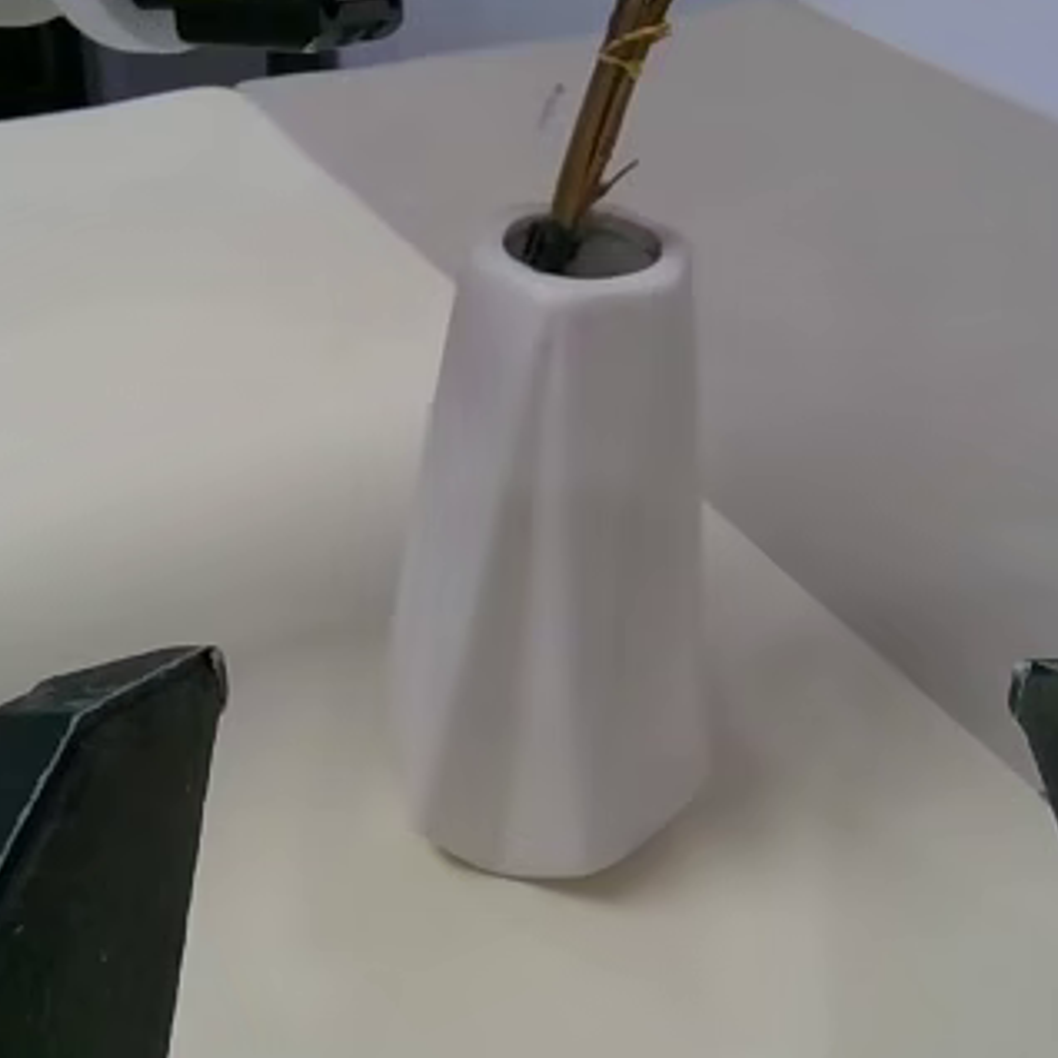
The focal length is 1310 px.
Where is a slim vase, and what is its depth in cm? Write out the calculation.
Pixel: (550, 713)
Opposite edges: (407, 547), (700, 547)
Size in pixels = 700 − 407 = 293 px
True size ≈ 6.3 cm
Distance from the camera = focal length × true size / size in pixels = 1310 × 6.3 / 293 = 28.2 cm
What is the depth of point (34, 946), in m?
0.07
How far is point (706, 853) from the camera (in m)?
0.33
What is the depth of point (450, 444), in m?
0.26
